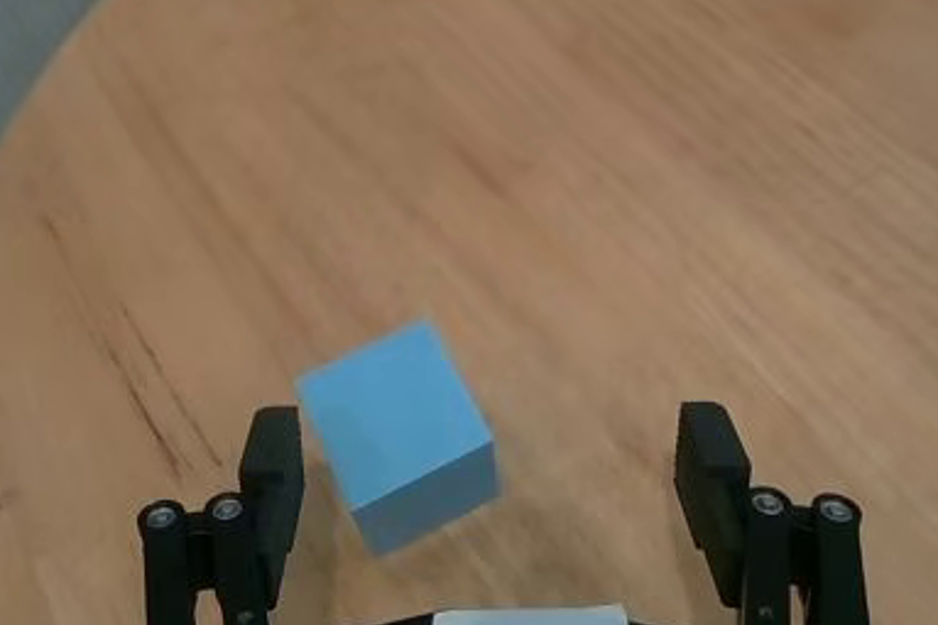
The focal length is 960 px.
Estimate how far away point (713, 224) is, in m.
0.239
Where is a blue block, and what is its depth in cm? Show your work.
Location: (395, 415)
Edges: (358, 348), (444, 521)
Apparent size = √((444 - 358)² + (521 - 348)²) = 193 px
True size ≈ 4.0 cm
Depth = focal length · true size / apparent size = 960 · 4.0 / 193 = 19.9 cm
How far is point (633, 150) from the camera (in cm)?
25.5
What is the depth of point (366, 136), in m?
0.268
